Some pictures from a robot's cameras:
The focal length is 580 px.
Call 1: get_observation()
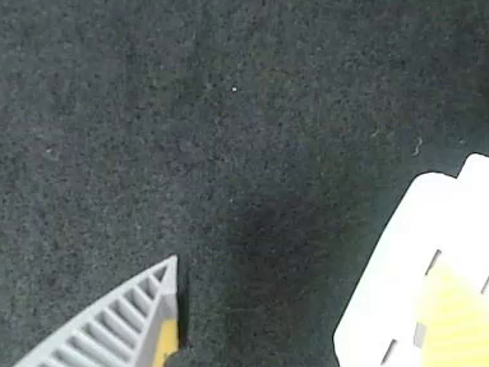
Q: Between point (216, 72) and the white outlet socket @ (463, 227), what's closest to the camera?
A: the white outlet socket @ (463, 227)
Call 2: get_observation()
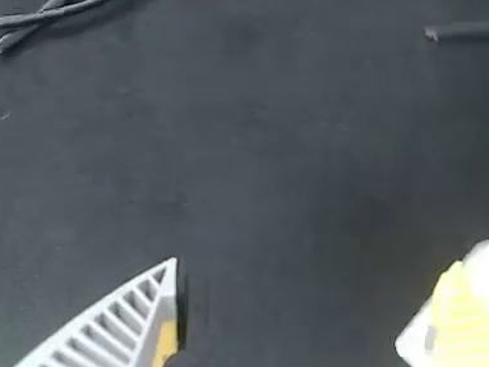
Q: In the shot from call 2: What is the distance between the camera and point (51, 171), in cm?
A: approx. 20.8 cm
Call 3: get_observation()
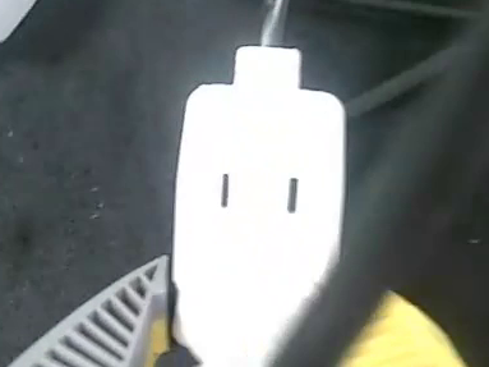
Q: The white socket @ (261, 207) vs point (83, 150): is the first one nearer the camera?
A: yep
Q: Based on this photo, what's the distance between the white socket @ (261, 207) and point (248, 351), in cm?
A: approx. 2.7 cm
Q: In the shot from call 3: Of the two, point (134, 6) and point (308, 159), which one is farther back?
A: point (134, 6)
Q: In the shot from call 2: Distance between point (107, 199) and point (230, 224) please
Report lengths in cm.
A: approx. 4.5 cm
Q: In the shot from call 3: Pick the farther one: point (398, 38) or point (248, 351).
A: point (398, 38)
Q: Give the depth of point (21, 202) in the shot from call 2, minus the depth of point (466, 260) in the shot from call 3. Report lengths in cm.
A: 5.7 cm
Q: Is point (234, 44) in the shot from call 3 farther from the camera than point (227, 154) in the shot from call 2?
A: nope
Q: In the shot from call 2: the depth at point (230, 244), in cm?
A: approx. 20.5 cm
